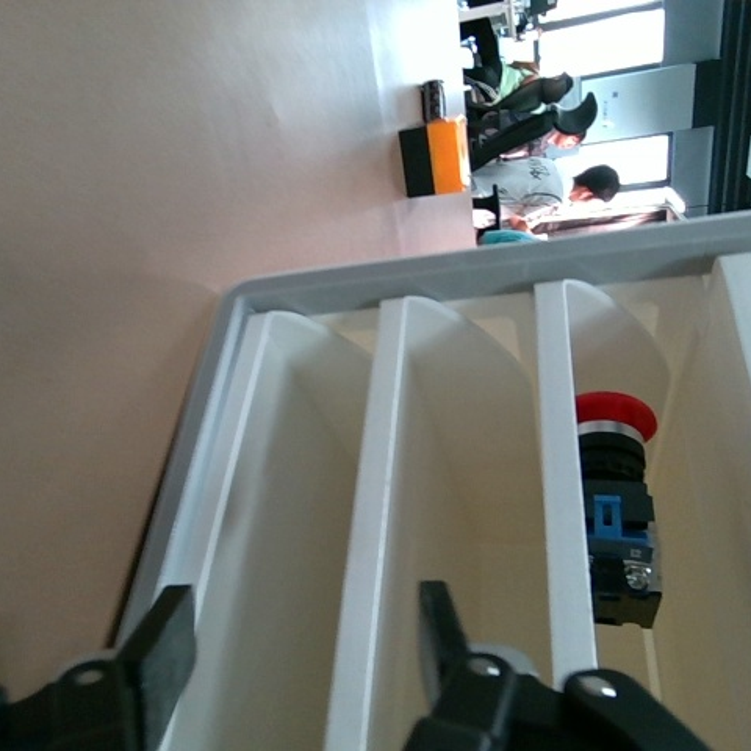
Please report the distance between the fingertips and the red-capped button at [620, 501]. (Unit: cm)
11.0 centimeters

